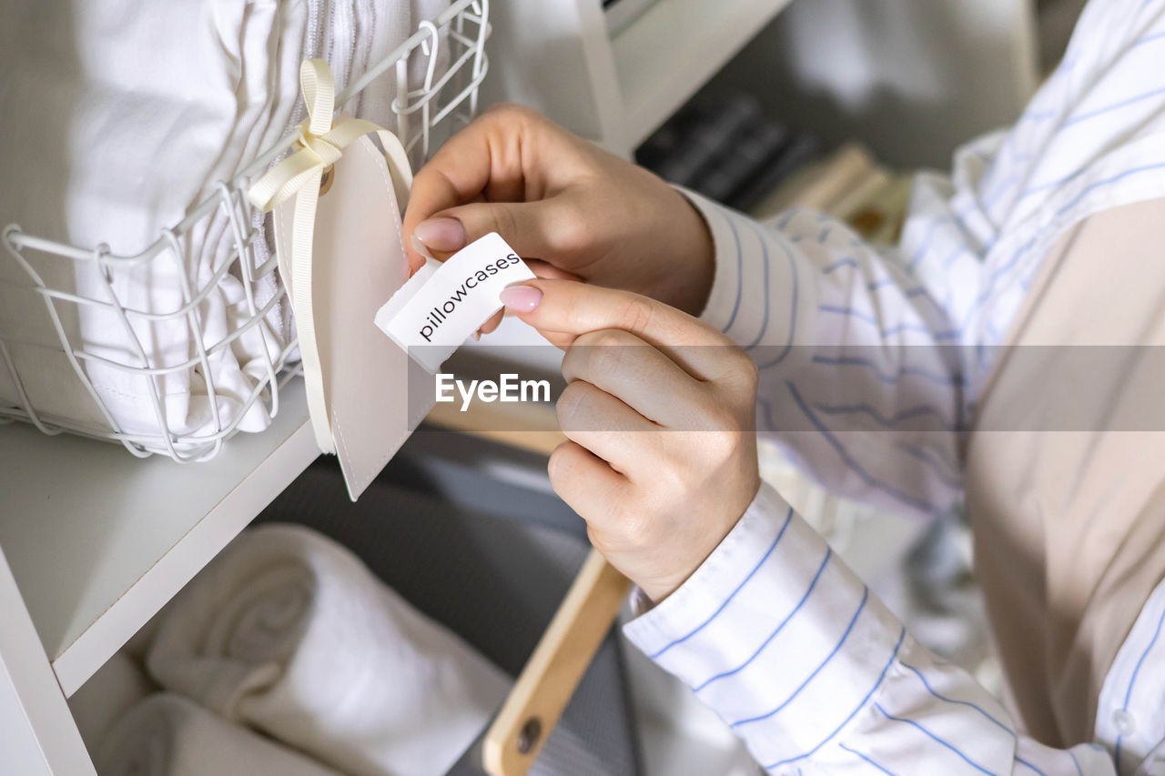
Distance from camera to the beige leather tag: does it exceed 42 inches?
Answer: no
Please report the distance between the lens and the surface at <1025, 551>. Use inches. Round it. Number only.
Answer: 33
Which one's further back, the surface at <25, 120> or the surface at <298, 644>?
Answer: surface at <298, 644>
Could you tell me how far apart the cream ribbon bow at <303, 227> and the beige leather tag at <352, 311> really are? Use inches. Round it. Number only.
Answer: 2
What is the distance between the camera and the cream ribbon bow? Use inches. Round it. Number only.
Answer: 21
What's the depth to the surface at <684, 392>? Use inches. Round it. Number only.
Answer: 22
